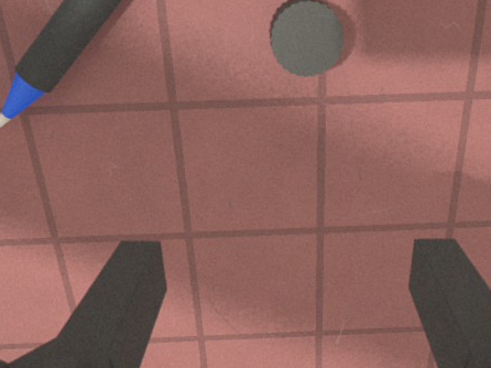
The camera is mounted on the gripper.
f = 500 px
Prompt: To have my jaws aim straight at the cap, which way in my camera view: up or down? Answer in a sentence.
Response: Aiming the end effector at the cap requires, in the camera image, a move up.

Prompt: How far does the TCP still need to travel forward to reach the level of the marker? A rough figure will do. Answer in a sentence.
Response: To be level with the marker, the gripper must still advance 54 millimeters.

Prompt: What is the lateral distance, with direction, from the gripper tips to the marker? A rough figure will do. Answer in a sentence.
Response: With respect to the gripper tips, the lateral displacement of the marker is 63 millimeters left.

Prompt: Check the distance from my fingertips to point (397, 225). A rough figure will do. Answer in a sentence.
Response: From the fingertips, the distance to point (397, 225) comes to 89 millimeters.

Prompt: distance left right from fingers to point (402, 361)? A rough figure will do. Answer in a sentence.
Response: For the fingers to line up with point (402, 361), the hand should shift 55 millimeters right.

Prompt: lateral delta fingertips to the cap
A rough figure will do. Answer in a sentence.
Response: To line the gripper up with the cap, it needs to move 5 millimeters right.

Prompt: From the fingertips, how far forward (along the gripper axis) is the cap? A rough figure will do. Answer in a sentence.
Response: Ignoring sideways offset, the cap is ahead of the fingertips along the approach axis by 49 millimeters.

